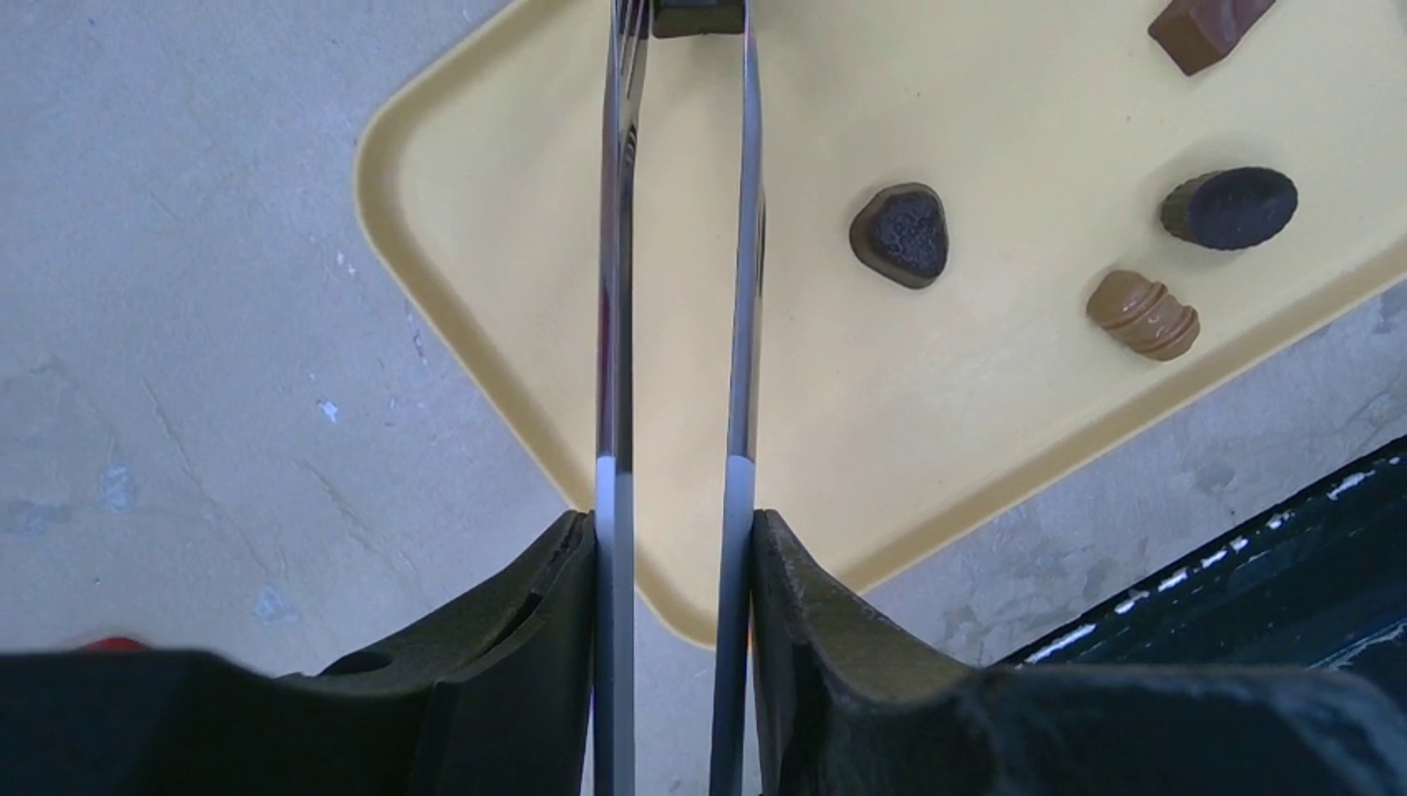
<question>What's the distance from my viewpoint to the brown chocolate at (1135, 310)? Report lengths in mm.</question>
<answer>226</answer>
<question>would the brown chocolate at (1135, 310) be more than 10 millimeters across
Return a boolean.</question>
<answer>true</answer>
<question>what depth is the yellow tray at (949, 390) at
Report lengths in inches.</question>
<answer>9.7</answer>
